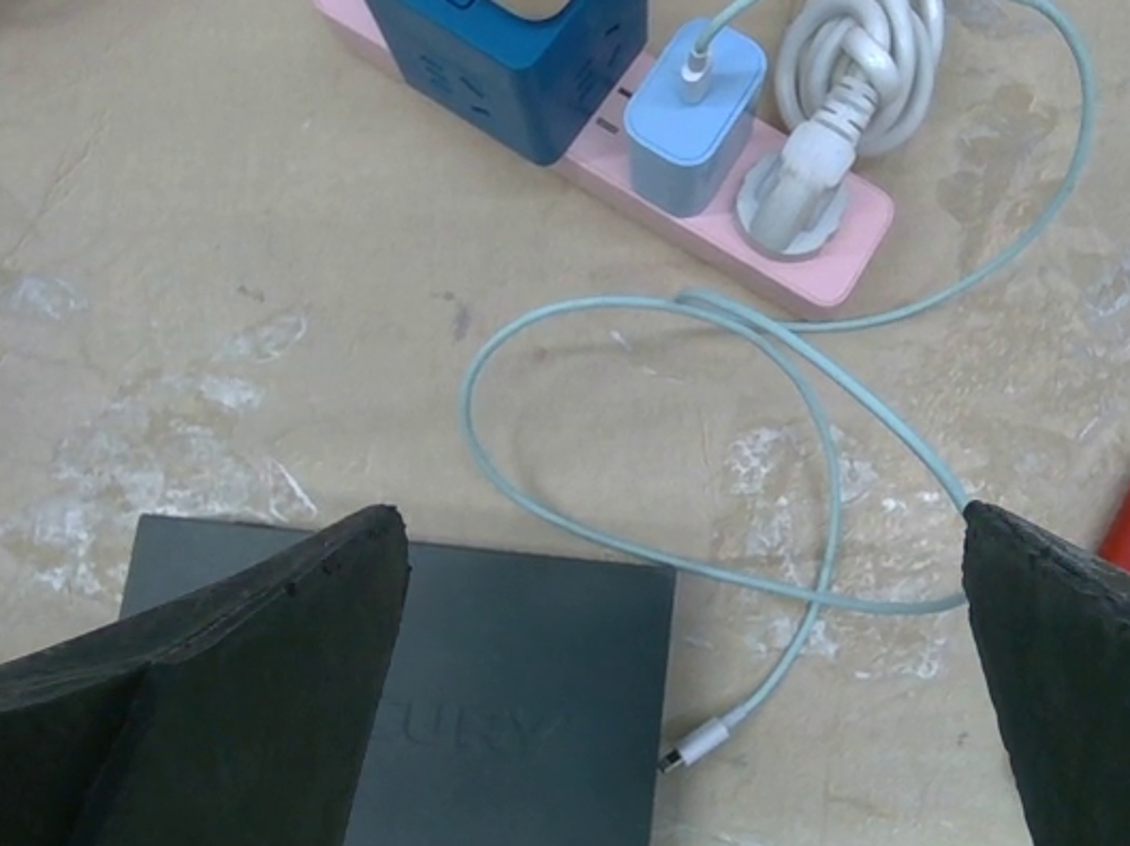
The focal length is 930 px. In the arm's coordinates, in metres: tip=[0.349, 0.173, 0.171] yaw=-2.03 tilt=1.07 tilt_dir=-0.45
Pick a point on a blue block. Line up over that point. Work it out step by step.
Blue block: at (524, 75)
Spot straight below the gripper: (692, 573)
Gap right in the image: about -0.043 m
Gap up in the image: about 0.121 m
Image right, in the arm's axes = (cos(yaw), sin(yaw)) = (cos(-2.03), sin(-2.03)) = (-0.443, -0.896)
Image up, in the arm's axes = (-sin(yaw), cos(yaw)) = (0.896, -0.443)
Move = gap right * image right + gap up * image up = -0.043 * (-0.443, -0.896) + 0.121 * (0.896, -0.443) = (0.127, -0.015) m
New position = tip + move = (0.349, 0.173) + (0.127, -0.015) = (0.476, 0.158) m
Length of the move = sqrt(0.127^2 + (-0.015)^2) = 0.128 m
Lined up before the move (within 0.02 m)? 0.128 >= 0.02, so no
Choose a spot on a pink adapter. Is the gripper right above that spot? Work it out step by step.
Pink adapter: at (808, 285)
Spot straight below the gripper: (692, 573)
Gap right in the image: about 0.036 m
Gap up in the image: about 0.086 m
Image right, in the arm's axes = (cos(yaw), sin(yaw)) = (cos(-2.03), sin(-2.03)) = (-0.443, -0.896)
Image up, in the arm's axes = (-sin(yaw), cos(yaw)) = (0.896, -0.443)
Move = gap right * image right + gap up * image up = 0.036 * (-0.443, -0.896) + 0.086 * (0.896, -0.443) = (0.061, -0.070) m
New position = tip + move = (0.349, 0.173) + (0.061, -0.070) = (0.410, 0.103) m
Length of the move = sqrt(0.061^2 + (-0.070)^2) = 0.093 m
Lined up (within 0.02 m)? 0.093 >= 0.02, so no
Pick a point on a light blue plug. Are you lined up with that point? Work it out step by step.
Light blue plug: at (688, 135)
Spot straight below the gripper: (692, 573)
Gap right in the image: about -0.001 m
Gap up in the image: about 0.112 m
Image right, in the arm's axes = (cos(yaw), sin(yaw)) = (cos(-2.03), sin(-2.03)) = (-0.443, -0.896)
Image up, in the arm's axes = (-sin(yaw), cos(yaw)) = (0.896, -0.443)
Move = gap right * image right + gap up * image up = -0.001 * (-0.443, -0.896) + 0.112 * (0.896, -0.443) = (0.101, -0.049) m
New position = tip + move = (0.349, 0.173) + (0.101, -0.049) = (0.450, 0.124) m
Length of the move = sqrt(0.101^2 + (-0.049)^2) = 0.112 m
Lined up (within 0.02 m)? 0.112 >= 0.02, so no
